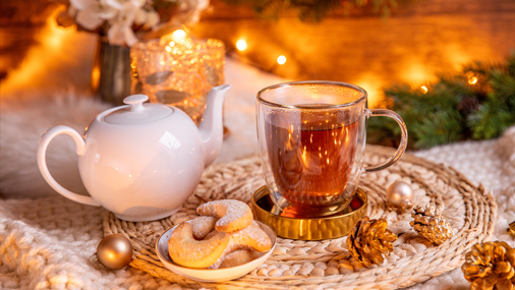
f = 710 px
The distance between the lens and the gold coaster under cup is 67.6cm.
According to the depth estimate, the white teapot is 67.7cm from the camera.
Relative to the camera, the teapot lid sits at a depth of 70.5cm.
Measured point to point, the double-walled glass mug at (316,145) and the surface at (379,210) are 11.9cm apart.
